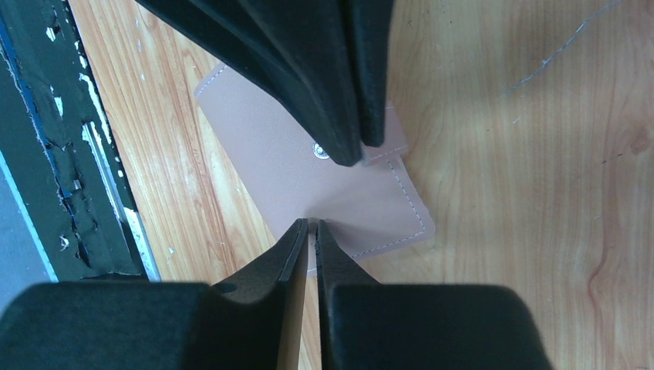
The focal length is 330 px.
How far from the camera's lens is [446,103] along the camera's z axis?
0.135 m

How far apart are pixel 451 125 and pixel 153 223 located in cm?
19.2

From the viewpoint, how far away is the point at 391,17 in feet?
0.216

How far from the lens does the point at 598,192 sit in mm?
125

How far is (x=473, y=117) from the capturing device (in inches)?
5.24

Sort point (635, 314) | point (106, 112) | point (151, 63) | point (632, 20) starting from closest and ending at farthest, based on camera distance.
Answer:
1. point (632, 20)
2. point (635, 314)
3. point (151, 63)
4. point (106, 112)

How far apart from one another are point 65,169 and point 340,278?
24.6 cm

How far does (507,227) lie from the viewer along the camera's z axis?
14.1cm

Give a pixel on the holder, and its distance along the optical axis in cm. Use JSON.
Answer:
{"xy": [308, 185], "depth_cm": 14.5}

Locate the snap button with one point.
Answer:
(317, 149)

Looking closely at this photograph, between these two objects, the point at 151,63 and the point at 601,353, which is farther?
the point at 151,63

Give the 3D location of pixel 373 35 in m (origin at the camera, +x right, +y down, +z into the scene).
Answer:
(0.010, -0.029, 0.066)

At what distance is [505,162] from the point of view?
5.27 inches

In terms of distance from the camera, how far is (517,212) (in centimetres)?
13.8

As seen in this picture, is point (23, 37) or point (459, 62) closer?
point (459, 62)

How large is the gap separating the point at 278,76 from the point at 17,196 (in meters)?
0.295

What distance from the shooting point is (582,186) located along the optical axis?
127 millimetres

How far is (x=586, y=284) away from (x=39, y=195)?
0.349m

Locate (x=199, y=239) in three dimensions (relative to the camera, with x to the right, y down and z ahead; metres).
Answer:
(-0.079, 0.035, 0.209)
